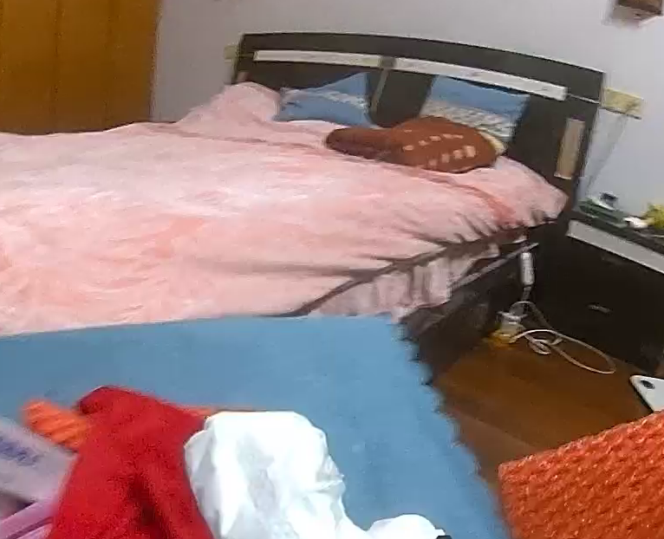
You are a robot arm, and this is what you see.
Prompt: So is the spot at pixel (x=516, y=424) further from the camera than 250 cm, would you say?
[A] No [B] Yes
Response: A

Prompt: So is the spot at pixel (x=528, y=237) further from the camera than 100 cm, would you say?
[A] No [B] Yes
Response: B

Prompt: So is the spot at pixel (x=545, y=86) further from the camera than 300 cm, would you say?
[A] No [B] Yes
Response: A

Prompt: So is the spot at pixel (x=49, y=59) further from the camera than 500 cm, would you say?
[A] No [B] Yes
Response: A

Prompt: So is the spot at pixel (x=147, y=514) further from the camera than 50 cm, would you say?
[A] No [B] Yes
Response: A

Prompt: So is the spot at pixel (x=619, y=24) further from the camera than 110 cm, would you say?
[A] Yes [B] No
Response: A

